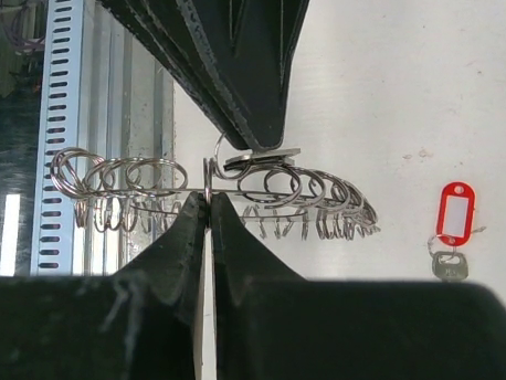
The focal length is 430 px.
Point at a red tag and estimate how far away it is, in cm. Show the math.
Pixel: (453, 228)
Opposite edges: (451, 245), (459, 182)
Size in the image = √((459 − 451)² + (245 − 182)²) = 64 px
Physical size ≈ 4.9 cm
Distance from the camera = focal length × physical size / size in the image = 430 × 4.9 / 64 = 32.9 cm
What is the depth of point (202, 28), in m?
0.11
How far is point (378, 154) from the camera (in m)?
0.34
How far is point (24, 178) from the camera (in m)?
0.39
